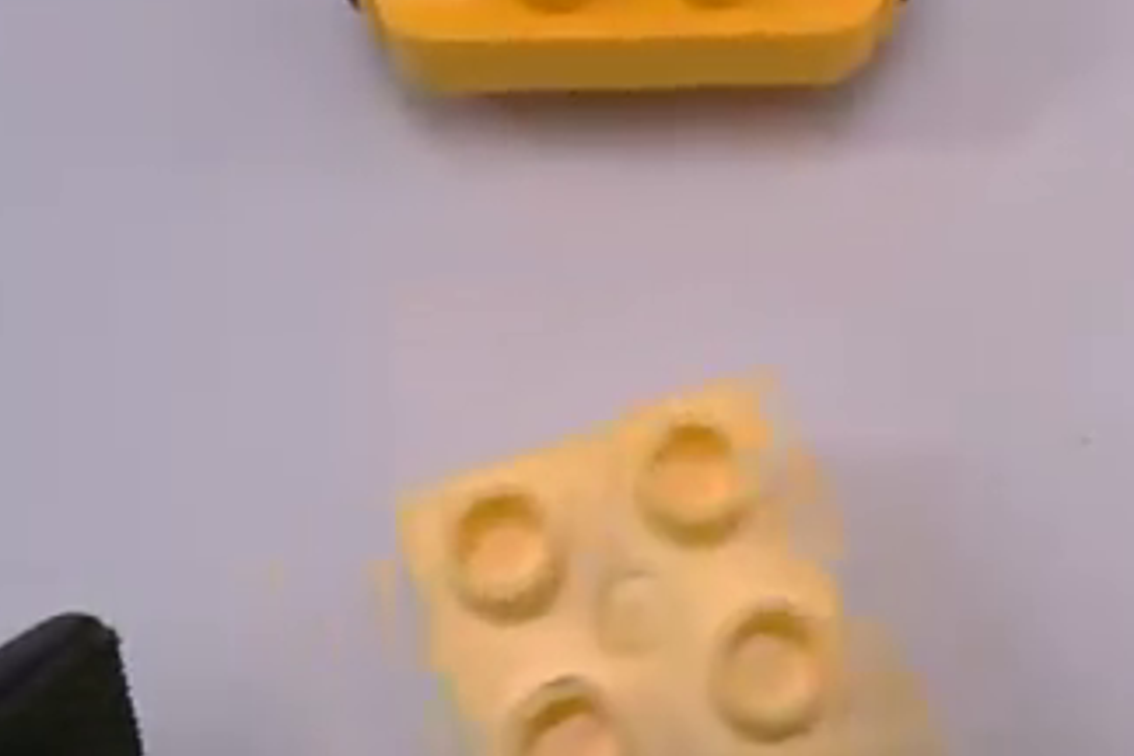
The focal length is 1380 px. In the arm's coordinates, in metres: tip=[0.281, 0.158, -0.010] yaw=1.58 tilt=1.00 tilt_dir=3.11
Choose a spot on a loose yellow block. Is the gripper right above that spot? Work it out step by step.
Loose yellow block: at (698, 750)
Spot straight below the gripper: (741, 701)
Error right in the picture ~ -0.003 m
Error up in the picture ~ -0.003 m
Picture right, in the arm's axes = (cos(yaw), sin(yaw)) = (cos(1.58), sin(1.58)) = (-0.009, 1.000)
Picture up, in the arm's axes = (-sin(yaw), cos(yaw)) = (-1.000, -0.009)
Move = error right * picture right + error up * picture up = -0.003 * (-0.009, 1.000) + (-0.003) * (-1.000, -0.009) = (0.003, -0.003) m
New position = tip + move = (0.281, 0.158) + (0.003, -0.003) = (0.284, 0.155) m
Length of the move = sqrt(0.003**2 + (-0.003)**2) = 0.004 m
Lined up (within 0.02 m)? 0.004 < 0.02, so yes
